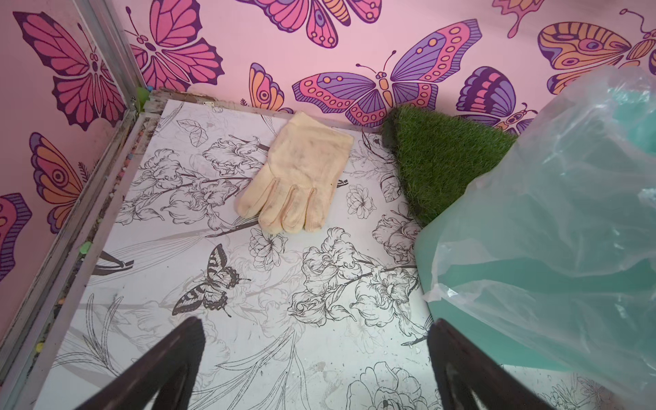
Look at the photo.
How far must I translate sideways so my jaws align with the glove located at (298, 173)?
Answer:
Just about 32mm left.
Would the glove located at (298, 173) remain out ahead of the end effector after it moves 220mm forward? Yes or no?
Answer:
yes
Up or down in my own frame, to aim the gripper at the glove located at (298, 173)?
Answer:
Go down.
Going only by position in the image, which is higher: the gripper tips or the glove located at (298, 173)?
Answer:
In the image, the glove located at (298, 173) appears higher than the gripper tips.
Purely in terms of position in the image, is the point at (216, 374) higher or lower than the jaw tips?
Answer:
In the image, the point at (216, 374) appears lower than the jaw tips.
